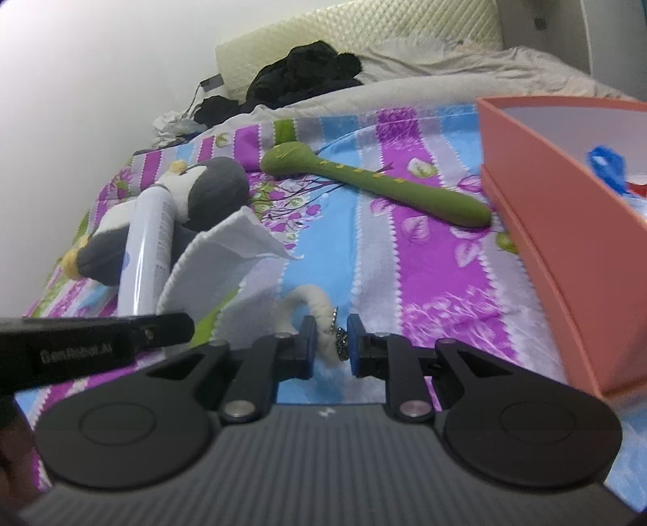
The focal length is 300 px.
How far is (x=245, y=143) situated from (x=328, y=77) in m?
0.453

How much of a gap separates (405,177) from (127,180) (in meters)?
0.772

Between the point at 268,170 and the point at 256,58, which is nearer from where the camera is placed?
the point at 268,170

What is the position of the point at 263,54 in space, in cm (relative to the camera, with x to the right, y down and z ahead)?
(-40.6, -122.7, 158.3)

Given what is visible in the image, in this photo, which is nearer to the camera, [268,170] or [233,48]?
[268,170]

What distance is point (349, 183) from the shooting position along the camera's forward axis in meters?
0.425

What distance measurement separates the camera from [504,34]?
1.312 m

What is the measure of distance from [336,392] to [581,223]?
184mm

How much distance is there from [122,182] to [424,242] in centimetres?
85.0

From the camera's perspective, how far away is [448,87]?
20.60 inches

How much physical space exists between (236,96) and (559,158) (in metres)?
2.017

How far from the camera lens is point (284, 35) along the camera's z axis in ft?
4.953

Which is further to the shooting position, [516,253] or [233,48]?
[233,48]

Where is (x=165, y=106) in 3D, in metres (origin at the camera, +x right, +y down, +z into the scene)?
(-1.135, -0.996, 1.710)

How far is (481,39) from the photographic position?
4.422ft

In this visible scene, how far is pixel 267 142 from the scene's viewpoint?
610 mm

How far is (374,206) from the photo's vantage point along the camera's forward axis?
36.6 cm

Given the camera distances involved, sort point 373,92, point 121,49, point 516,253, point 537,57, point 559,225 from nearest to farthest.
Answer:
1. point 559,225
2. point 516,253
3. point 373,92
4. point 537,57
5. point 121,49

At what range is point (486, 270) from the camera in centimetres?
23.3

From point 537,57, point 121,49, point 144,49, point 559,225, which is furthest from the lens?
point 144,49

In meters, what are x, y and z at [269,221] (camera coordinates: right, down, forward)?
(-0.081, -0.037, 0.415)

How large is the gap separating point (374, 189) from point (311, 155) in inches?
6.77

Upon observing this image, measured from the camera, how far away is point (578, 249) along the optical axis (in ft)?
0.418
